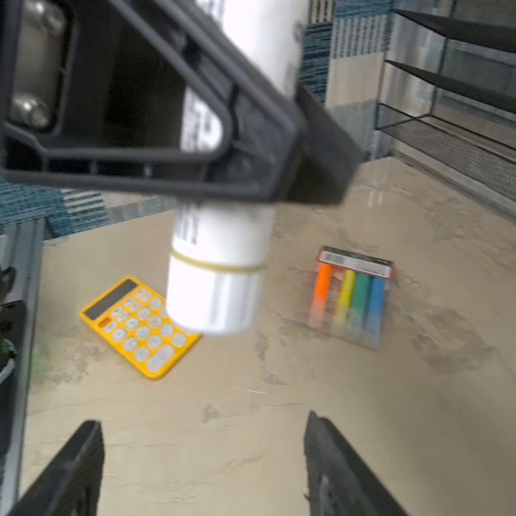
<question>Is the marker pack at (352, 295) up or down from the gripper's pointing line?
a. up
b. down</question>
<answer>b</answer>
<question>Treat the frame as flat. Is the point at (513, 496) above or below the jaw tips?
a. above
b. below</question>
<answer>b</answer>
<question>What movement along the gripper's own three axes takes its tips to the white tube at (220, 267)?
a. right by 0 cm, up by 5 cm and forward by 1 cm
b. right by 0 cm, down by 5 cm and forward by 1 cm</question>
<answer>a</answer>
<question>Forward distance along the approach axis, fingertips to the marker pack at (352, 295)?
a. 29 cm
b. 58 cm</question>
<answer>a</answer>
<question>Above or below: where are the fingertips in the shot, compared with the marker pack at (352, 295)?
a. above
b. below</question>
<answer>b</answer>
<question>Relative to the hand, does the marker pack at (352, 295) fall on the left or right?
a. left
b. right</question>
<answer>b</answer>
